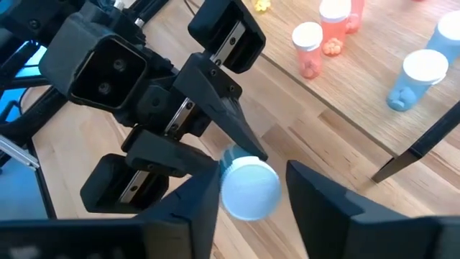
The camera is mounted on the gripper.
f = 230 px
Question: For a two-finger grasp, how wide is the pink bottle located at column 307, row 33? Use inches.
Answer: roughly 0.9 inches

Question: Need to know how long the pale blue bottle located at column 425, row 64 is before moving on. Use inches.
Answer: roughly 2.5 inches

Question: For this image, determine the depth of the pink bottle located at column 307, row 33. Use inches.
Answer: roughly 8.2 inches

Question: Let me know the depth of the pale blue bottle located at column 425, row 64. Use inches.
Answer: roughly 6.6 inches

